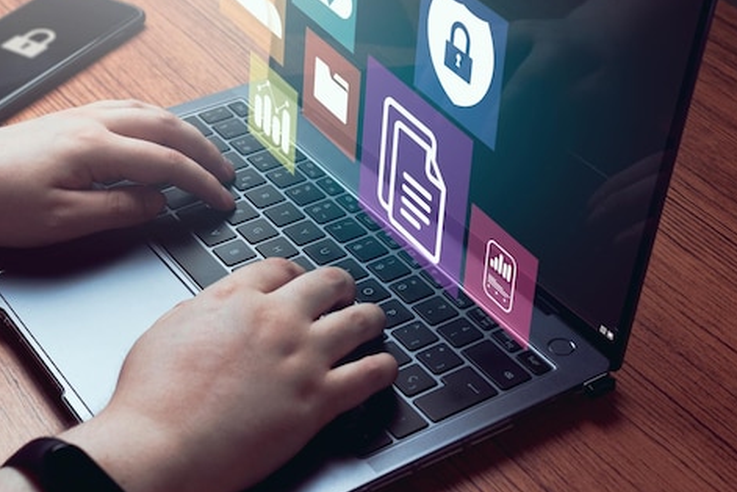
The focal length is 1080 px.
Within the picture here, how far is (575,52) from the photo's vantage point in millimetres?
619

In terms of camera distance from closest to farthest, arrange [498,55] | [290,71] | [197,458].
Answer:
[197,458]
[498,55]
[290,71]

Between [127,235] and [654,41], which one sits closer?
[654,41]

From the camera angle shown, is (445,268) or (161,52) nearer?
(445,268)

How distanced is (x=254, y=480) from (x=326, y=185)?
0.96ft

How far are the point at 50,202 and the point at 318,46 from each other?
248mm

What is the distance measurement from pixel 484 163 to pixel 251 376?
8.9 inches

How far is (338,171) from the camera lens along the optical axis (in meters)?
0.83

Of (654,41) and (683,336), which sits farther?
(683,336)

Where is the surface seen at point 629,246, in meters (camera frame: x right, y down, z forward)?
(0.15, 0.00, 0.62)

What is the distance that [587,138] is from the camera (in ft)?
2.08

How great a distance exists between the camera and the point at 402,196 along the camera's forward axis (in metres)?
0.79

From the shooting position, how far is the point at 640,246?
61cm

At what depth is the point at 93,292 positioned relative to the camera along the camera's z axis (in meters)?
0.71

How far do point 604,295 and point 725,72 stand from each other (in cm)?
41

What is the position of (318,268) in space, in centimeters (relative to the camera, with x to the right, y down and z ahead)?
(-3, 1, 72)

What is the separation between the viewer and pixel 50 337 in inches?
26.5

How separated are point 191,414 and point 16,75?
460 mm

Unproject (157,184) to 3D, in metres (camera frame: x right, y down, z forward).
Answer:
(-0.15, -0.05, 0.79)

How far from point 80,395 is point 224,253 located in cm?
16

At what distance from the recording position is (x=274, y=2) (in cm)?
90

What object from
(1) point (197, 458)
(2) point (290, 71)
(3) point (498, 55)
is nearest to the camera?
(1) point (197, 458)

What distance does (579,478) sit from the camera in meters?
0.63
